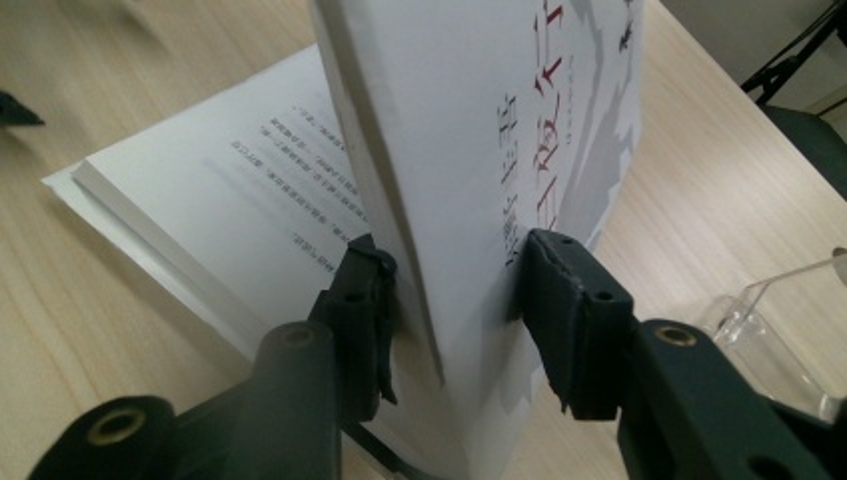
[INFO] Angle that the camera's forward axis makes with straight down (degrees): 35°
